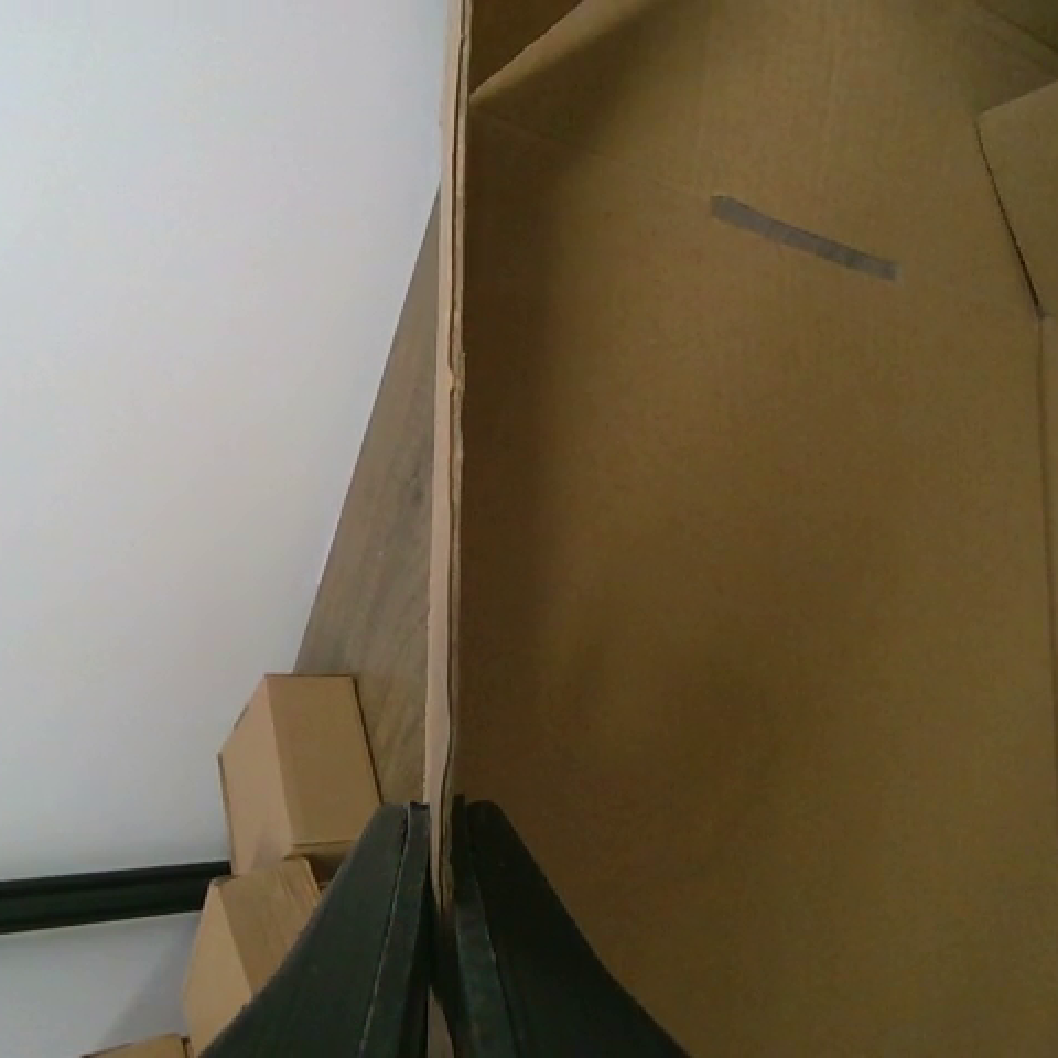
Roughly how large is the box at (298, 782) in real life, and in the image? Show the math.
True size ≈ 11.1 cm
Edges: (285, 678), (309, 859)
Apparent size = √((309 − 285)² + (859 − 678)²) = 183 px
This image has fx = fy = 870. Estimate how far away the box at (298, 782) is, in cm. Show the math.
Depth = focal length × true size ÷ apparent size = 870 × 11.1 ÷ 183 = 52.8 cm
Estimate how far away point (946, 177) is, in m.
0.193
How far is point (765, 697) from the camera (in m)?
0.159
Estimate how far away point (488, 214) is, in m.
0.146
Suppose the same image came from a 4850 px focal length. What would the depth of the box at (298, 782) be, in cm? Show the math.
Depth = focal length × true size ÷ apparent size = 4850 × 11.1 ÷ 183 = 294.2 cm
